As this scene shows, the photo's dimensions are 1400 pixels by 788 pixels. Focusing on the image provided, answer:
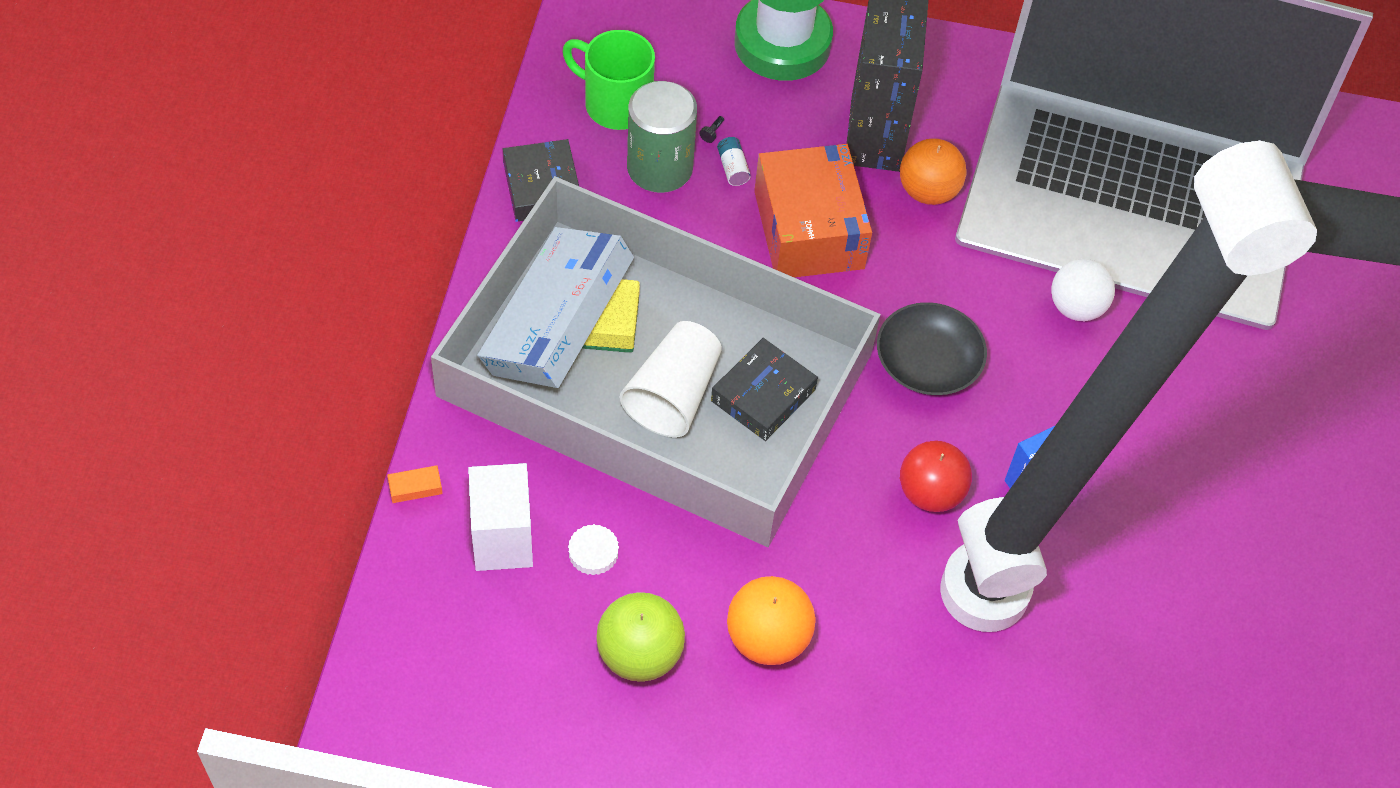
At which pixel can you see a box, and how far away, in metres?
(500, 516), 1.817 metres

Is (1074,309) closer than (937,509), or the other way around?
(937,509)

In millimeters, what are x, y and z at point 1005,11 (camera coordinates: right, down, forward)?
(514, -643, 3228)

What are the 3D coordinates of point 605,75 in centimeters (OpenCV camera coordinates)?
(-10.9, -36.7, 221.0)

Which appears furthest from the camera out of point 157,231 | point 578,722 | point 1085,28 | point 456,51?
point 456,51

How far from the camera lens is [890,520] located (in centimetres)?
193.3

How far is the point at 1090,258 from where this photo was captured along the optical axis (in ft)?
6.903

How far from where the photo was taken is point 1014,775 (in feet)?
5.895

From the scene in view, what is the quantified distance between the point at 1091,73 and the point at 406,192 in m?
1.195

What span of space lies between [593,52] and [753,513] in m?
0.603

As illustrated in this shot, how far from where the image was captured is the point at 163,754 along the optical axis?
247.2cm

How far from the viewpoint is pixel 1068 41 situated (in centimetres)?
215.7

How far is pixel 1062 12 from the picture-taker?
2131mm

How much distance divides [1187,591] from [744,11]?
0.843m

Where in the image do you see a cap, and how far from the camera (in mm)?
(593, 549), 1887 mm

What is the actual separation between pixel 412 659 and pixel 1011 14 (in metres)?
1.838

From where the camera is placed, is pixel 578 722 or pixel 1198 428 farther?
pixel 1198 428

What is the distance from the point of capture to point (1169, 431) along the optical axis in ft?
6.579

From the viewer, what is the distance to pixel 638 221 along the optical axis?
2.034 meters
